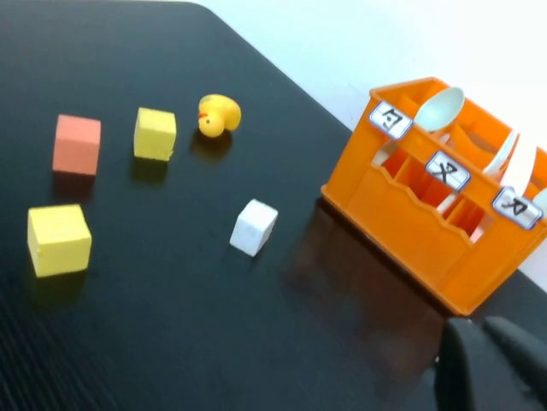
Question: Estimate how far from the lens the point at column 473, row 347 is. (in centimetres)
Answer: 10.0 cm

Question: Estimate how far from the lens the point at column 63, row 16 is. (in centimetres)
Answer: 64.6 cm

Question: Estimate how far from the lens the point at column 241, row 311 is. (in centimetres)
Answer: 42.4 cm

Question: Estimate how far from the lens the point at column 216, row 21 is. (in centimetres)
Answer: 79.3 cm

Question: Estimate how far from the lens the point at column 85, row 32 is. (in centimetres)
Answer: 63.9 cm

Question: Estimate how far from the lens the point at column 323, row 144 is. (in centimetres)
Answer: 65.4 cm

